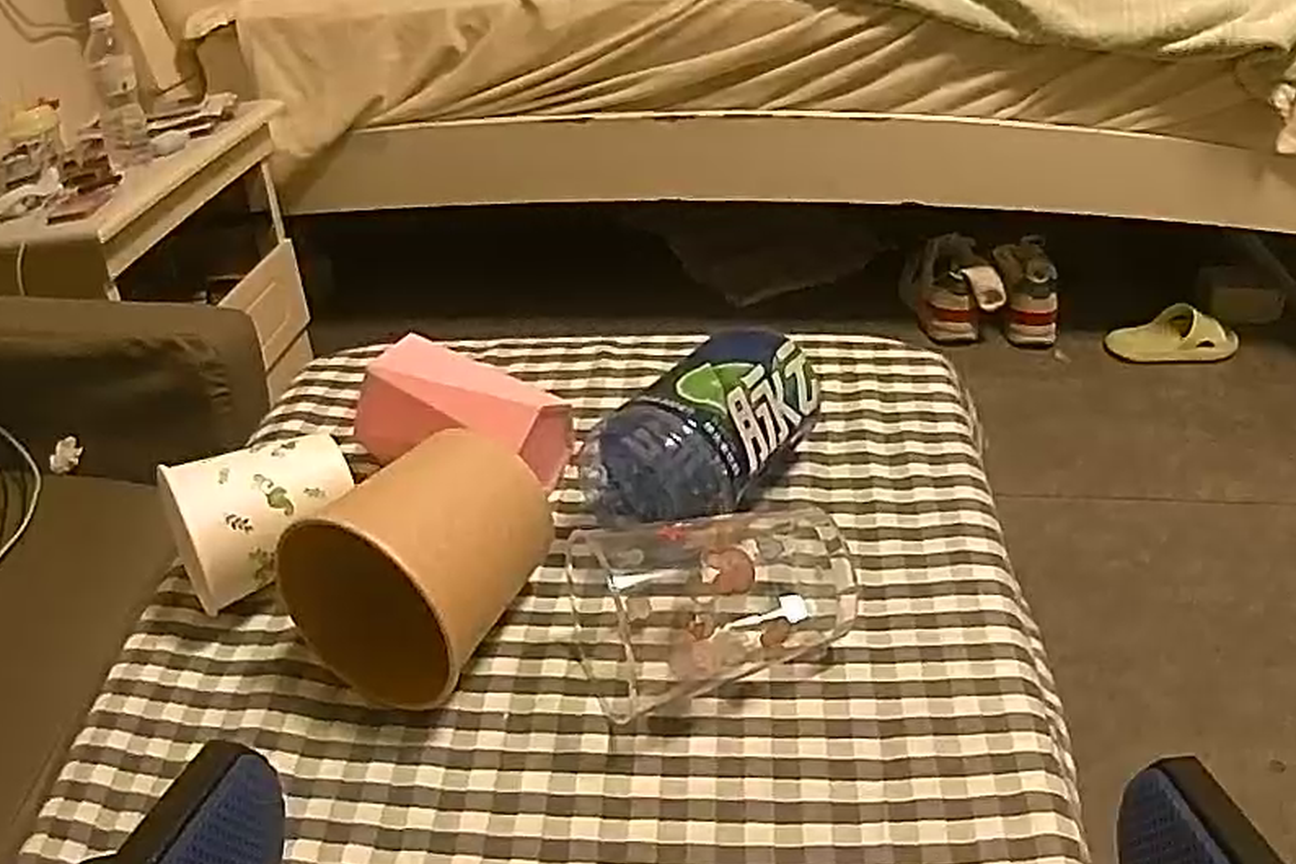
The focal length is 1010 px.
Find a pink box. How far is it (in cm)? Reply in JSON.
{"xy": [421, 390], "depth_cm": 46.4}
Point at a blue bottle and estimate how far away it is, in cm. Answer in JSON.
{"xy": [701, 440], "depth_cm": 42.1}
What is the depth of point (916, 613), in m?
0.411
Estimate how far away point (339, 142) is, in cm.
143.7
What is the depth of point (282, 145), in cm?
140.7
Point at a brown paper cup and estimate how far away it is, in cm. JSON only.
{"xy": [411, 566], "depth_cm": 33.6}
